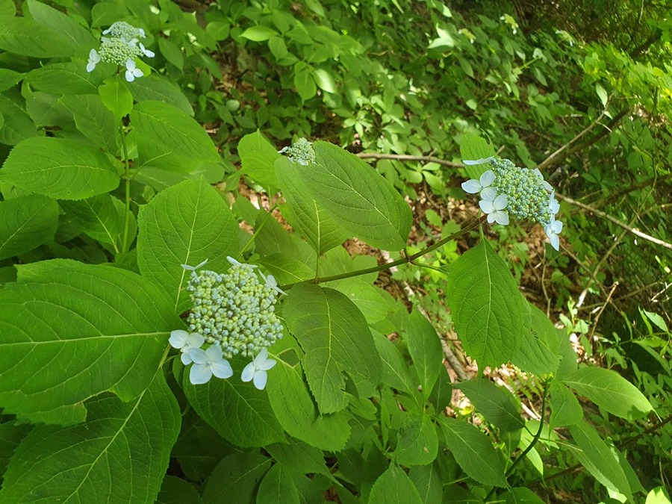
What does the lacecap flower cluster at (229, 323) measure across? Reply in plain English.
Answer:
The lacecap flower cluster at (229, 323): about 8.1 cm.
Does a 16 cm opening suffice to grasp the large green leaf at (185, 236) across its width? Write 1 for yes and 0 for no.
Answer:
1
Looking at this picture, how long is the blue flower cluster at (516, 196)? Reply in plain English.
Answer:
It comes to about 9.5 cm.
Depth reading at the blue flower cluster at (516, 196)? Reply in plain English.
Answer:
I'd estimate 45.6 cm.
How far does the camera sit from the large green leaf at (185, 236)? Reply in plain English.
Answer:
45.4 cm from the camera.
